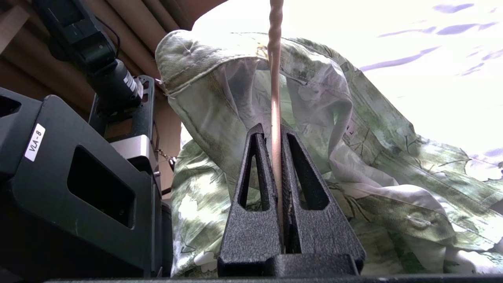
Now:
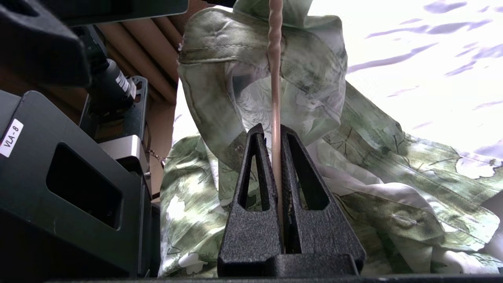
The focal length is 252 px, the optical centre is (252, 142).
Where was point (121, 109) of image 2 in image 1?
[128, 109]
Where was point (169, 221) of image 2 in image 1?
[181, 220]
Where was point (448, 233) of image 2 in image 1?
[458, 233]
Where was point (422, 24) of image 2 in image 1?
[430, 26]
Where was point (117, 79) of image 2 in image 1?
[125, 79]
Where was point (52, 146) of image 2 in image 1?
[71, 149]
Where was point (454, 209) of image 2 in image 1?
[463, 210]
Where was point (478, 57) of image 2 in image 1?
[487, 59]
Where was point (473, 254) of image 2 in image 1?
[484, 253]
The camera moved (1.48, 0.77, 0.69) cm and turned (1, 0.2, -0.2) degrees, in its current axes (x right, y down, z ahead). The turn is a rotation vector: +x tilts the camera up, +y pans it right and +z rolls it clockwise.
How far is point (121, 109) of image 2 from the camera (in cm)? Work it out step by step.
In image 1: (128, 109)
Lens distortion: small
With the camera's turn undone = (128, 109) rotated by (-1, -0.2, 0.2) degrees = (127, 113)
Parallax in x = 127 - 121 = 6 px, too small to triangulate
Depth: about 59.9 cm
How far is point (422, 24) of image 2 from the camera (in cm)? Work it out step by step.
In image 1: (430, 26)
Lens distortion: small
With the camera's turn undone = (430, 26) rotated by (-1, -0.2, 0.2) degrees = (428, 32)
Parallax in y = 32 - 24 = 8 px, too small to triangulate
Depth: about 38.4 cm
